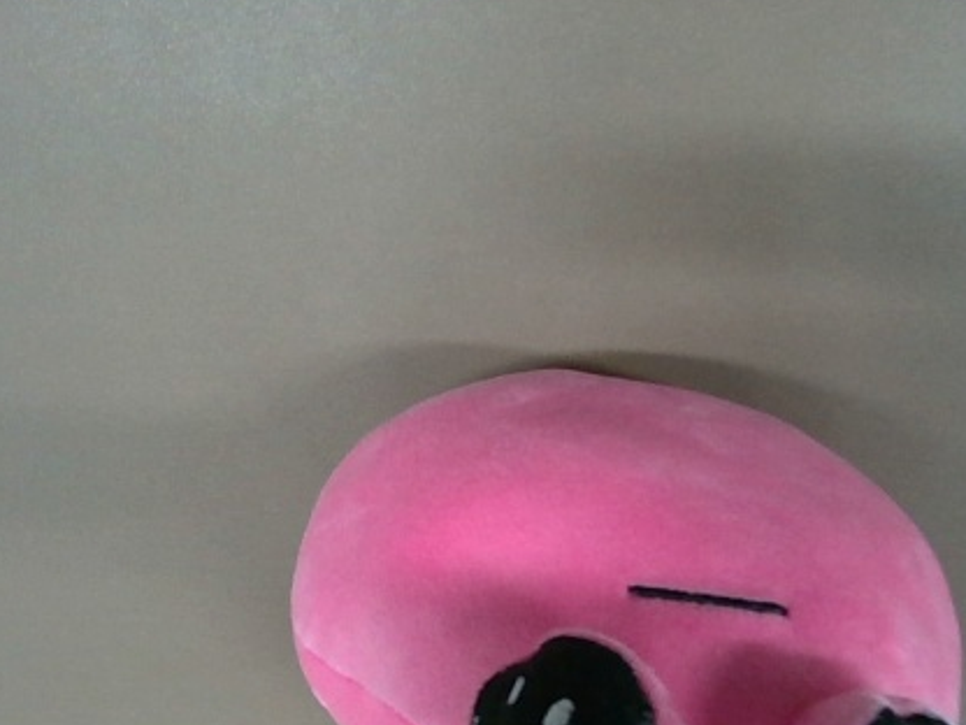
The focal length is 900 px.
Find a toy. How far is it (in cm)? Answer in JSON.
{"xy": [604, 607], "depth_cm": 19.2}
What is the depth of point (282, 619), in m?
0.336
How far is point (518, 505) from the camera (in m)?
0.203
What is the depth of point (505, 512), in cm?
20.3
